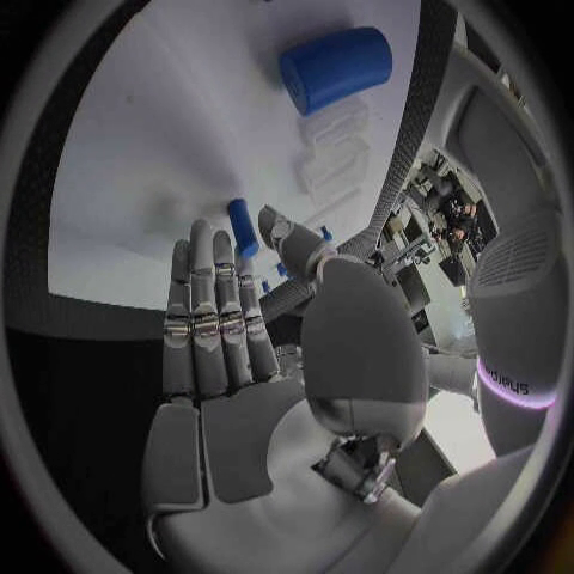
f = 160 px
The estimated distance from the peg seen at (243, 226) to the point at (272, 272) is 18.5 cm.
In the real scene, the point at (285, 196) and the point at (288, 160) are separated by 3.7 cm, point to point.
Comparing the point at (285, 196) and the peg seen at (243, 226), the smaller distance from the camera belongs to the peg seen at (243, 226).
Between the point at (288, 160) and the point at (159, 335), the one that comes first in depth is the point at (288, 160).
